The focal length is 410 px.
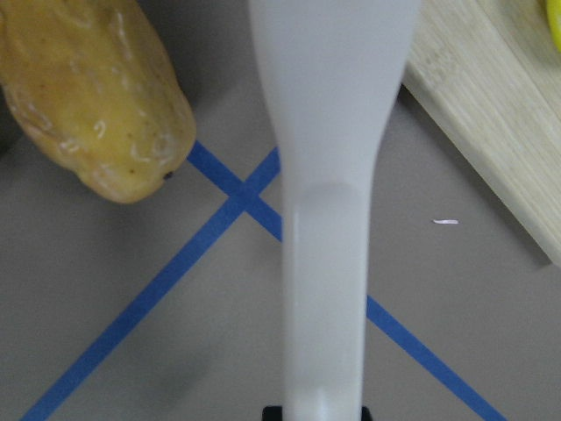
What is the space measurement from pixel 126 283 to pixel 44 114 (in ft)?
0.307

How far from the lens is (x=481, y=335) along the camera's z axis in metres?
0.241

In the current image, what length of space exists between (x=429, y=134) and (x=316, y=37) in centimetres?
12.9

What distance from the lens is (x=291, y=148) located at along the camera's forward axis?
0.104 metres

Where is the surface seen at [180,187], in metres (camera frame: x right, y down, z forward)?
(-0.048, -0.010, 0.192)

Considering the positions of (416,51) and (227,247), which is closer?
(416,51)

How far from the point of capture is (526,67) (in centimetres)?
18.9

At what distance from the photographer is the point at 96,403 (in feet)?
0.693

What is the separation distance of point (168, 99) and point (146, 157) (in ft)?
0.075

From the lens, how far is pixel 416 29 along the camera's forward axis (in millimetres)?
177

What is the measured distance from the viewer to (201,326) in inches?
8.28

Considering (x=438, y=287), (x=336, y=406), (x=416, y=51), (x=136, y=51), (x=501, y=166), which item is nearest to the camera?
(x=336, y=406)

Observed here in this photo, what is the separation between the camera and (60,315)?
0.197m

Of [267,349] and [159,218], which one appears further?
[267,349]

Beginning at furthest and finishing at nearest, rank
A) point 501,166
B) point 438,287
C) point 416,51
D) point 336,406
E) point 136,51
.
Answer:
1. point 438,287
2. point 501,166
3. point 416,51
4. point 136,51
5. point 336,406

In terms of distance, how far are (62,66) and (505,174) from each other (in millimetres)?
198

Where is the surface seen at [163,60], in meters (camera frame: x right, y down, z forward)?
(-0.044, -0.056, 0.152)

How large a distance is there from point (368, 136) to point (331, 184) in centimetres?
1.7

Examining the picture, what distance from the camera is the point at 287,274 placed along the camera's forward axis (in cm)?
11.3

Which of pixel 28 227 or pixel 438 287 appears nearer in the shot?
pixel 28 227

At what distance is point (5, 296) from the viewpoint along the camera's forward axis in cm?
19.1

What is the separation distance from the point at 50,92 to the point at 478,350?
25.5 centimetres

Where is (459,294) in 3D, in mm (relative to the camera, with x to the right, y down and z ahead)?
(102, 49, 231)
